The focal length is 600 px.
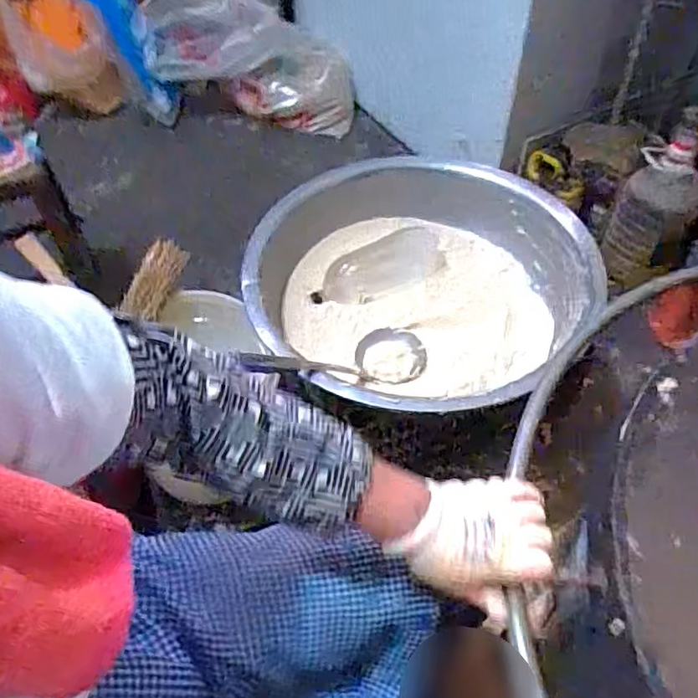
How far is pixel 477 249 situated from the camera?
106.8 cm

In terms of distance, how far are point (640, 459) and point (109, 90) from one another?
6.531 feet

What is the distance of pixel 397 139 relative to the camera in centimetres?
184.4

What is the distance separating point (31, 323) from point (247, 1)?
80.67 inches

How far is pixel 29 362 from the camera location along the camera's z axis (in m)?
0.291

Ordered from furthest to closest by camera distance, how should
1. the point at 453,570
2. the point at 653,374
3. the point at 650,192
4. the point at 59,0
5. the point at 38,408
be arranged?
the point at 59,0
the point at 650,192
the point at 653,374
the point at 453,570
the point at 38,408

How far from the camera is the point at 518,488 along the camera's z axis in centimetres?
53.2

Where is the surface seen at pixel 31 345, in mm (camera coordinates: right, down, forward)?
(-156, -2, 295)

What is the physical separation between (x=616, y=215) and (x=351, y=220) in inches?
23.90

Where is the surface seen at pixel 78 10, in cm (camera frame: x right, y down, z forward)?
(-85.8, -107.3, 190.7)

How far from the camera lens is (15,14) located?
1.945 metres

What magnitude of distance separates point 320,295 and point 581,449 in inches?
22.06

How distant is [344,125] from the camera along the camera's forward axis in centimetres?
188.5

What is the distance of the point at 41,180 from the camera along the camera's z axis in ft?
3.659

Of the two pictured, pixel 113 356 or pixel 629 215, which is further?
pixel 629 215

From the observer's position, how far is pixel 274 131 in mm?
1925

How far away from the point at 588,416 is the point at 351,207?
693 mm

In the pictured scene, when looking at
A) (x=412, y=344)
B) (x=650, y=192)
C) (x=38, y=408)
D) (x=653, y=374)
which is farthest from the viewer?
(x=650, y=192)

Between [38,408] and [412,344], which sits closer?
[38,408]

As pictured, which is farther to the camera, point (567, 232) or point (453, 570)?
point (567, 232)

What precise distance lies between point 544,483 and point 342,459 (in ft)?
0.812

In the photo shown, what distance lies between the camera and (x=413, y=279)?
1.030 metres

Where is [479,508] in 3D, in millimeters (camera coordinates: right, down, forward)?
(112, 137, 517)
